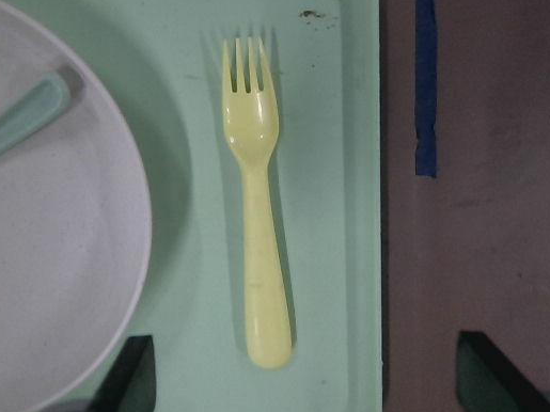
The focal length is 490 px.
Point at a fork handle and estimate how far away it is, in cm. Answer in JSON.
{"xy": [267, 321], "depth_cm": 24.2}
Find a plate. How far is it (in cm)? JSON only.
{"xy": [36, 246], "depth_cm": 23.4}
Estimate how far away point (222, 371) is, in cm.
25.0
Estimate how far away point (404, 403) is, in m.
0.26
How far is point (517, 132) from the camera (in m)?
0.23
